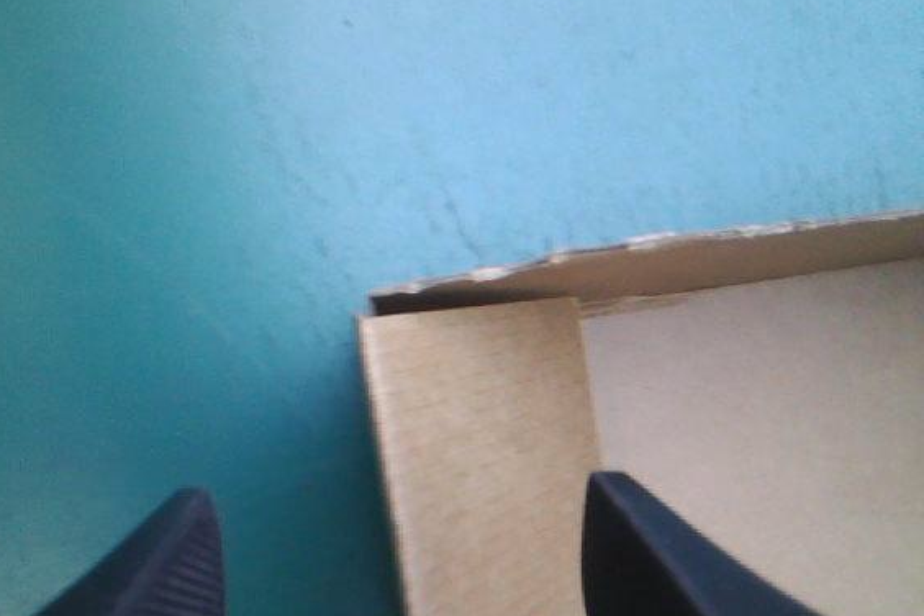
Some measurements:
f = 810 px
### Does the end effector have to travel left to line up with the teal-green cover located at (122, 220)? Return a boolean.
True

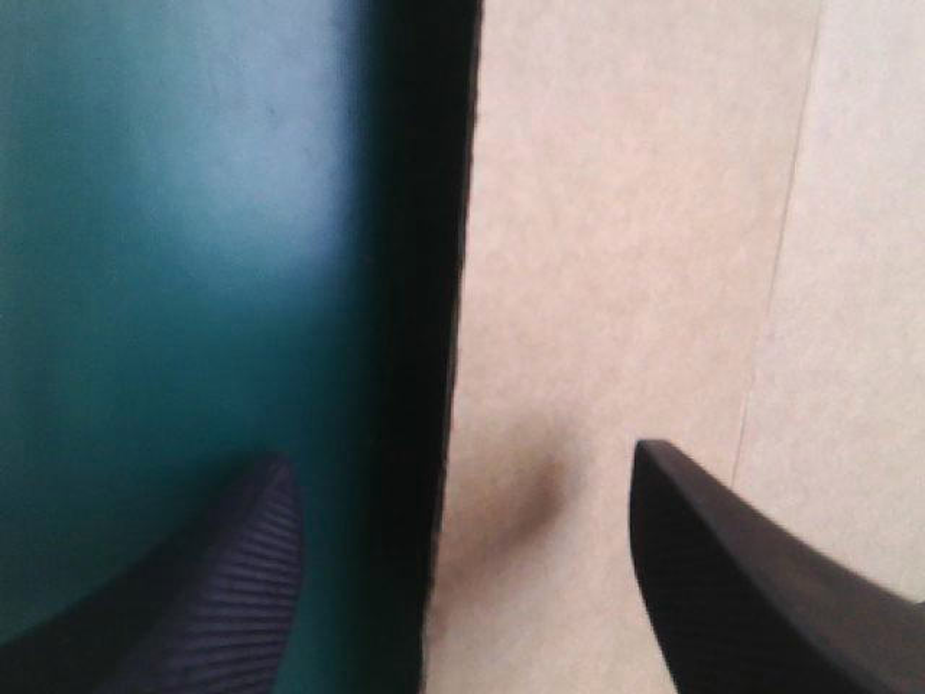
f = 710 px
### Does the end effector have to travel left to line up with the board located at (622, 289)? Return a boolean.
False

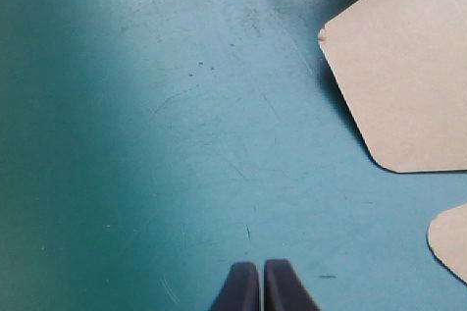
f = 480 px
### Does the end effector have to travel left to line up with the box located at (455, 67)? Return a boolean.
False

